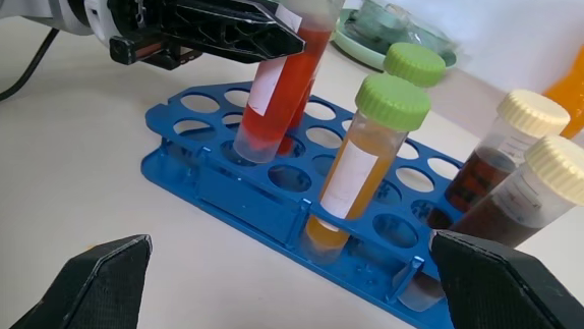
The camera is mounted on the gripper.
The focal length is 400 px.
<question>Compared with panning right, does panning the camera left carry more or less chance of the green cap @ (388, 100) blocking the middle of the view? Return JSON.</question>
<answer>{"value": "less"}</answer>
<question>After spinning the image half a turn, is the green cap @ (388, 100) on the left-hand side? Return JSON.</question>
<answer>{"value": "yes"}</answer>
